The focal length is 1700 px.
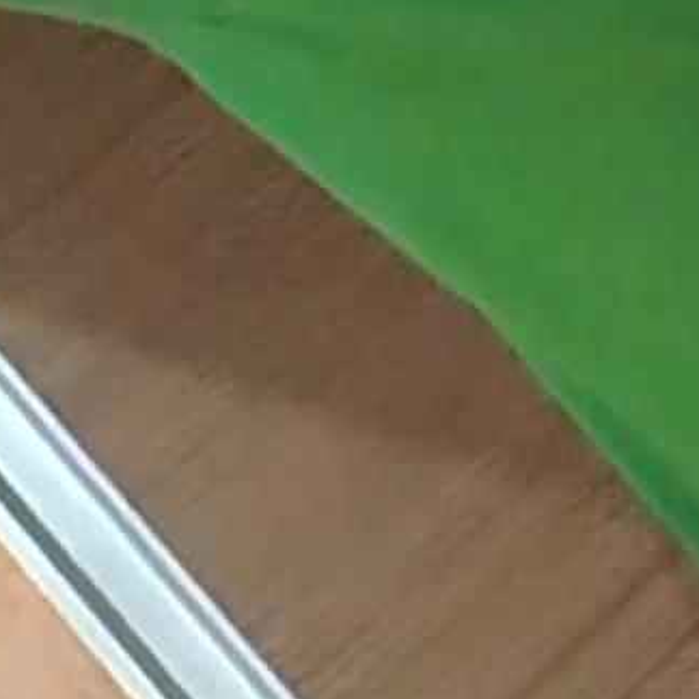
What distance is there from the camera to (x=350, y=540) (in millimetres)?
527

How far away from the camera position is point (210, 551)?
1.703 feet

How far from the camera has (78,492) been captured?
52.0 centimetres

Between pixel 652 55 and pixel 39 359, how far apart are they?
1.127 ft

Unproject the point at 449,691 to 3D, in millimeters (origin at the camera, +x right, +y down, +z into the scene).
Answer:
(30, 102, 516)

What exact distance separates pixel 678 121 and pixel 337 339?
323 millimetres

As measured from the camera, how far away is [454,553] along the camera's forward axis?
523 millimetres

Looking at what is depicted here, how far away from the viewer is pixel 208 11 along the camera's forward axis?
9.70 inches

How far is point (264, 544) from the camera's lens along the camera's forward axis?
52.5cm

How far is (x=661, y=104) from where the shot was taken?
221 mm

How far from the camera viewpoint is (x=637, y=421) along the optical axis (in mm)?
266

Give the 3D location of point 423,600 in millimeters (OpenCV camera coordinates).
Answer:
(22, 76, 521)

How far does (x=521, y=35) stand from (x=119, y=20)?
7.1 centimetres

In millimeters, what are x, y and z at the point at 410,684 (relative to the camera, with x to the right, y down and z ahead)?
(18, 101, 517)

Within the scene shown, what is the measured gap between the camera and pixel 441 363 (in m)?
0.535
